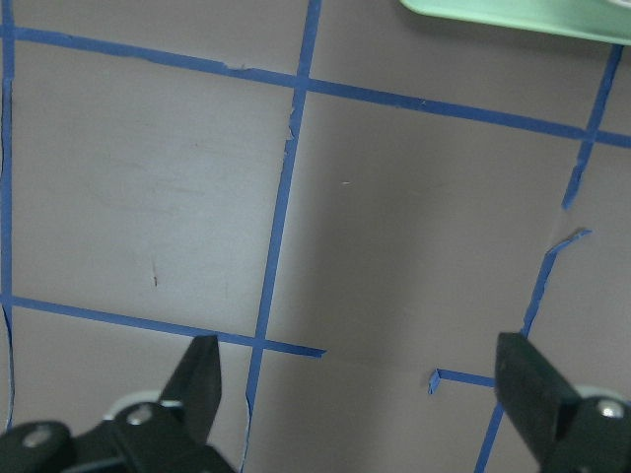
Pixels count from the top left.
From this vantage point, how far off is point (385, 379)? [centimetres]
44.0 cm, roughly.
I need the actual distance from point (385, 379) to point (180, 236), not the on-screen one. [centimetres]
About 23.3 cm.
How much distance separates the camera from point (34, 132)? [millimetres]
Roughly 384 mm from the viewpoint.
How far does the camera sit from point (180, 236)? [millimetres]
Close to 405 mm.
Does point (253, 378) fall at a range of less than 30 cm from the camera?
No
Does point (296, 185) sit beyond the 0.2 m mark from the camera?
Yes
